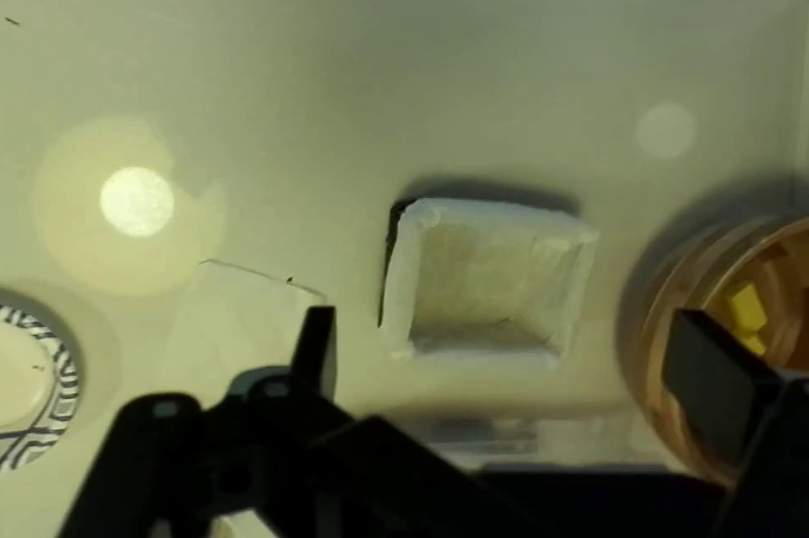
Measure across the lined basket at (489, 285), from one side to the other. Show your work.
True size ≈ 14.7 cm
Edges: (483, 358), (494, 202)
Size in the image = √((494 − 483)² + (358 − 202)²) = 156 px
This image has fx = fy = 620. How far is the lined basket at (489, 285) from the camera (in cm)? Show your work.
Distance = focal length × true size ÷ size in the image = 620 × 14.7 ÷ 156 = 58.4 cm
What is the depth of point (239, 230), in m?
0.550
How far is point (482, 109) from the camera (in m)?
0.586
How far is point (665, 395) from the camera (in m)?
0.625
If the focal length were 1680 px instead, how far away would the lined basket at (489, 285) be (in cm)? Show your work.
Distance = focal length × true size ÷ size in the image = 1680 × 14.7 ÷ 156 = 158.3 cm
